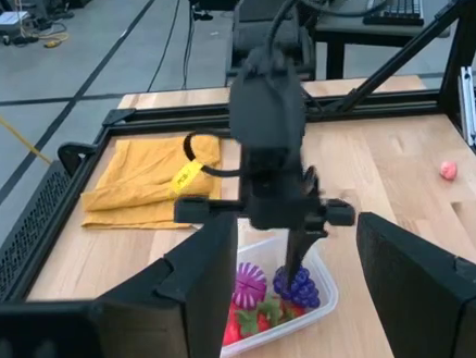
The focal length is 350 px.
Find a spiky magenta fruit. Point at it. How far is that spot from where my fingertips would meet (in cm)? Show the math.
Where the fingertips would meet: pixel (300, 231), depth ≈ 11.0 cm
Spiky magenta fruit: pixel (248, 286), depth ≈ 42.7 cm
Forward = object depth - fingertip depth = 42.7 - 11.0 = 31.7 cm
Right of the fingertips ≈ -3.4 cm
Down from the fingertips ≈ 12.2 cm
Distance = √(forward² + right² + down²) = √(31.7² + (-3.4)² + 12.2²) = 34.1 cm
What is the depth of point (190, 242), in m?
0.083
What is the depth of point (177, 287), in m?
0.062
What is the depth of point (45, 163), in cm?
215.8
